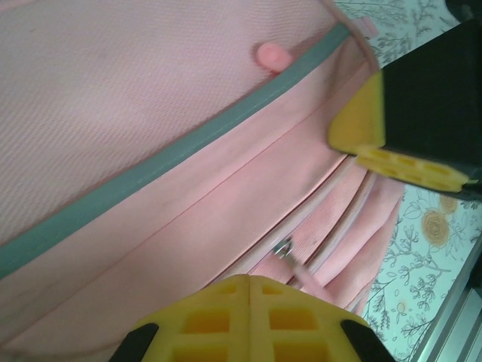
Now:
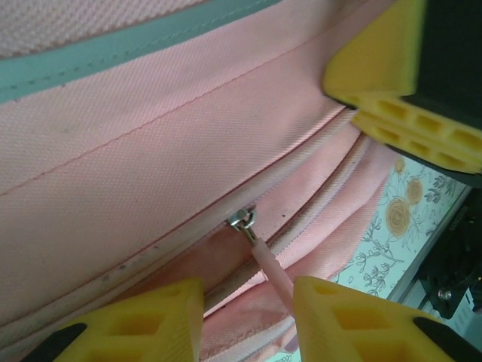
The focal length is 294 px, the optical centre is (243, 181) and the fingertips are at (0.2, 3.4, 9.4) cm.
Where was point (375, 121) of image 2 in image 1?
[373, 162]
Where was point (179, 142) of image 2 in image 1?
[233, 200]
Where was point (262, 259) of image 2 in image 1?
[300, 278]
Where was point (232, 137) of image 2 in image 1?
[268, 191]
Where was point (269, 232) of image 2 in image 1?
[305, 256]
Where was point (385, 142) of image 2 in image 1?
[388, 175]
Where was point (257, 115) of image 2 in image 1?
[283, 173]
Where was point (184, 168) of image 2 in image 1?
[239, 217]
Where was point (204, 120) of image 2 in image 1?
[247, 182]
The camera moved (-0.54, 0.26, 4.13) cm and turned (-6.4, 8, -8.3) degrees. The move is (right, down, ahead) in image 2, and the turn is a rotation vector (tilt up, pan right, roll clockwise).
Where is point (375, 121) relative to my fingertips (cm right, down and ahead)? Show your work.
Match in image 1: (373, 162)
Lens distortion: small
With the camera's turn undone = (373, 162) rotated by (6.4, -8, 8.3) degrees = (331, 146)
Disparity in x = 331 − 375 = -44 px
Pixels from centre = 331 − 243 = 88 px
Depth = (focal length × move right − pixels from centre × move ahead) / disparity = (294 × (-0.54) − 88 × 4.13) / (-44) = (-158.76 − 363.44) / (-44) = -522.2 / (-44) = 11.9 cm
Right of the camera = (x − centre x) × depth / focal length = (375 − 243) × 11.9 / 294 = 5.3 cm
Down from the camera = (y − centre y) × depth / focal length = (121 − 181) × 11.9 / 294 = -2.4 cm
From the fingertips = (right, down, depth) − fingertips = (5.3, -2.4, 11.9) − (0.2, 3.4, 9.4) = (5.1, -5.8, 2.5) cm
Between the fingers? no
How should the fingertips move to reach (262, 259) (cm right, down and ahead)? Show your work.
Match in image 1: (300, 278)
Lens distortion: small
With the camera's turn undone = (300, 278) rotated by (6.4, -8, 8.3) degrees = (246, 246)
Disparity in x = 246 − 262 = -16 px
Pixels from centre = 246 − 243 = 3 px
Depth = (focal length × move right − pixels from centre × move ahead) / disparity = (294 × (-0.54) − 3 × 4.13) / (-16) = (-158.76 − 12.39) / (-16) = -171.15 / (-16) = 10.7 cm
Right of the camera = (x − centre x) × depth / focal length = (262 − 243) × 10.7 / 294 = 0.7 cm
Down from the camera = (y − centre y) × depth / focal length = (259 − 181) × 10.7 / 294 = 2.8 cm
From the fingertips = (right, down, depth) − fingertips = (0.7, 2.8, 10.7) − (0.2, 3.4, 9.4) = (0.5, -0.6, 1.3) cm
Between the fingers? maybe
